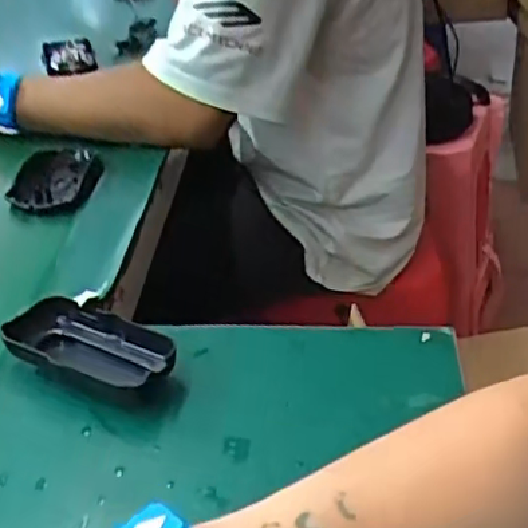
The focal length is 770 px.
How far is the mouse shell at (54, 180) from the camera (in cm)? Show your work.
Endpoints: (10, 186), (101, 176)
True size ≈ 8.4 cm
Size in pixels = √((101 − 10)² + (186 − 176)²) = 92 px
Depth = focal length × true size ÷ size in pixels = 770 × 8.4 ÷ 92 = 70.3 cm
